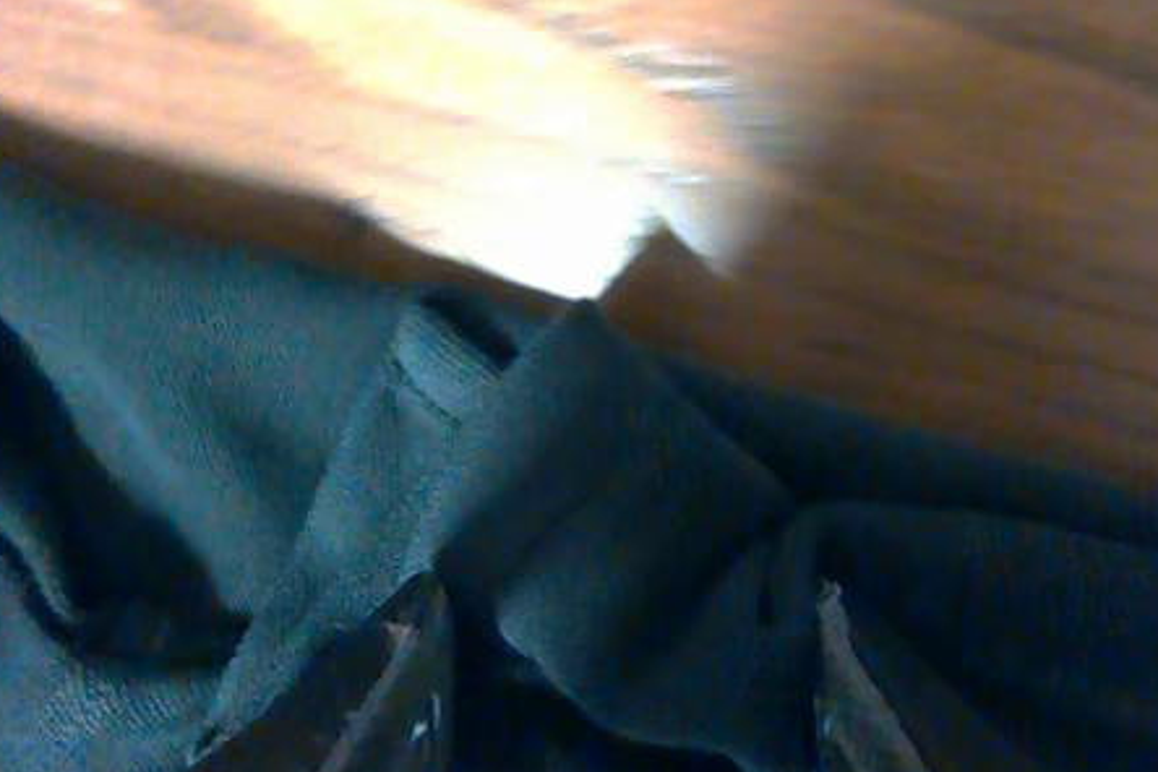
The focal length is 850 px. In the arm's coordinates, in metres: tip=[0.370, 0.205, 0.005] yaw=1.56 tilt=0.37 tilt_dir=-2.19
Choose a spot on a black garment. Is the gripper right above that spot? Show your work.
Black garment: pixel (163, 447)
Going straight down, the gripper lands at: (619, 640)
Error right in the picture ≈ -0.074 m
Error up in the picture ≈ 0.010 m
Picture right, in the arm's axes = (cos(yaw), sin(yaw)) = (cos(1.56), sin(1.56)) = (0.011, 1.000)
Picture up, in the arm's axes = (-sin(yaw), cos(yaw)) = (-1.000, 0.011)
Move = error right × picture right + error up × picture up = -0.074 × (0.011, 1.000) + 0.010 × (-1.000, 0.011) = (-0.011, -0.074) m
Goal = tip + move = (0.370, 0.205) + (-0.011, -0.074) = (0.359, 0.131) m
Distance to move = √((-0.011)² + (-0.074)²) = 0.075 m
Lined up (within 0.02 m)? 0.075 ≥ 0.02, so no
